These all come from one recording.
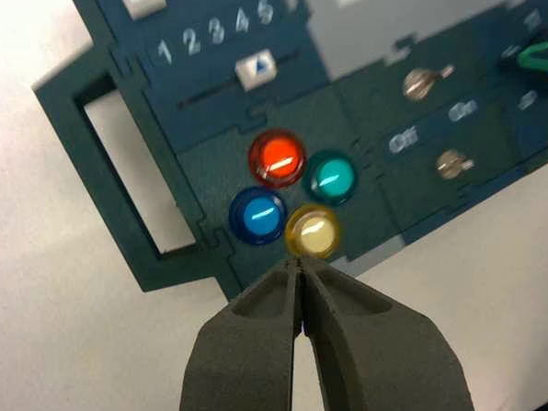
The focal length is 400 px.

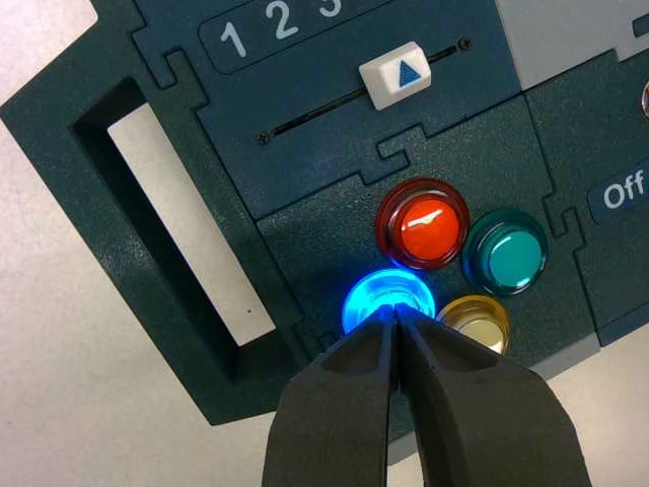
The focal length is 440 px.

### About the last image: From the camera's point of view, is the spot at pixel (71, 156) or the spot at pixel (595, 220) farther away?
the spot at pixel (595, 220)

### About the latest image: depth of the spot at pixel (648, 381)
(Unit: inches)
11.2 inches

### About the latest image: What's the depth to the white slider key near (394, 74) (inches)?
4.8 inches

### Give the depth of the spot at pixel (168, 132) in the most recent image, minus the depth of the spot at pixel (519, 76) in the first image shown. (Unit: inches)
-5.0 inches

